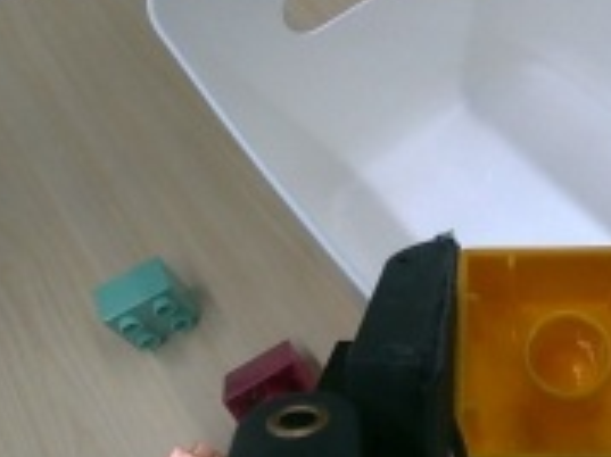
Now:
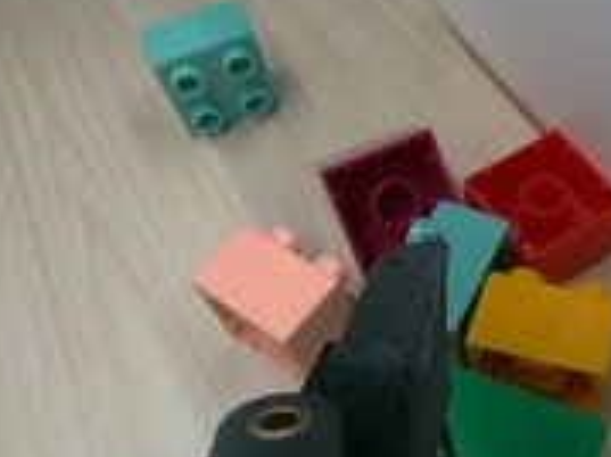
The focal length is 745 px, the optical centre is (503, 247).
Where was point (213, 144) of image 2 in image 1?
[155, 353]
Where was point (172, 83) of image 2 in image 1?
[120, 329]
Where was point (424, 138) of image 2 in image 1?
[291, 364]
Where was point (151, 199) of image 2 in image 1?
[116, 404]
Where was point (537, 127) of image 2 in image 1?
hidden
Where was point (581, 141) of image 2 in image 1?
hidden
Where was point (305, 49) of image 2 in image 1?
[214, 266]
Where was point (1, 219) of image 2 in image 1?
[14, 430]
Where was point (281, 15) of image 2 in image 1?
[195, 236]
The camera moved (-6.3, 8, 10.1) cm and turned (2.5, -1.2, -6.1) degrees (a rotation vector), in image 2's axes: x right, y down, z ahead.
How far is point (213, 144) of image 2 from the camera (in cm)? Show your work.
Same point in image 1: (155, 353)
Lens distortion: small
Corrected for the turn = (155, 353) rotated by (-2.5, 1.2, 6.1) degrees = (161, 348)
Parallax in y = 348 - 144 = 204 px
Pixels from centre = 348 - 247 = 101 px
Depth = (focal length · move down - pixels from centre · move ahead) / parallax = (745 · 8 - 101 · 10.1) / 204 = (5960 - 1020.1) / 204 = 4939.9 / 204 = 24.2 cm
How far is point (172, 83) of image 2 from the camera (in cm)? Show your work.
Same point in image 1: (120, 329)
Lens distortion: small
Corrected for the turn = (120, 329) rotated by (-2.5, 1.2, 6.1) degrees = (130, 321)
Parallax in y = 321 - 83 = 238 px
Pixels from centre = 321 - 247 = 74 px
Depth = (focal length · move down - pixels from centre · move ahead) / parallax = (745 · 8 - 74 · 10.1) / 238 = (5960 - 747.4) / 238 = 5212.6 / 238 = 21.9 cm
